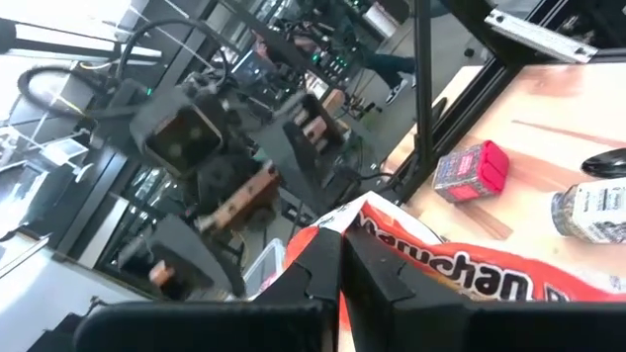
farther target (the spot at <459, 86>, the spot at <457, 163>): spot at <459, 86>
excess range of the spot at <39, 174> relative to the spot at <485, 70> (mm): 3046
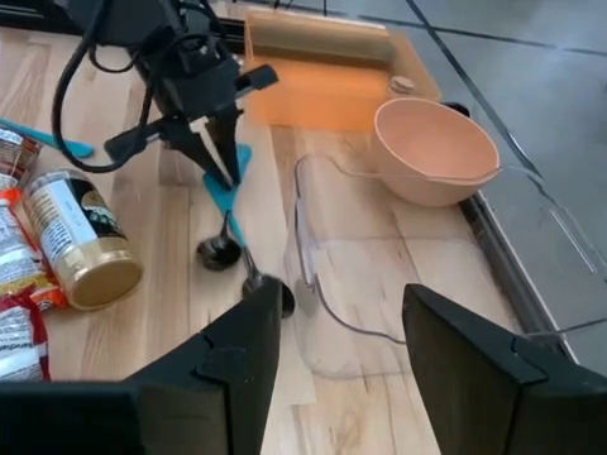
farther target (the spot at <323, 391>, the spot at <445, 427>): spot at <323, 391>
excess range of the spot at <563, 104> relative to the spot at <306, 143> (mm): 2154
